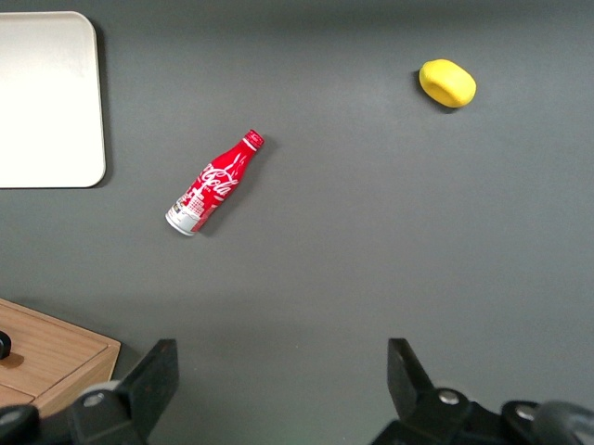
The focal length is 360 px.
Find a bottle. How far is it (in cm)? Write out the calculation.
Location: (221, 175)
Edge pixels: (176, 228), (257, 134)
Size in the image = sqrt((257 - 176)^2 + (228 - 134)^2) = 124 px
Actual size: about 18.7 cm
Distance = focal length * actual size / size in the image = 360 * 18.7 / 124 = 54.3 cm
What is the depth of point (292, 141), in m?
0.563
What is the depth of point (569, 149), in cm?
54.8
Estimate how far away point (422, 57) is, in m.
0.541
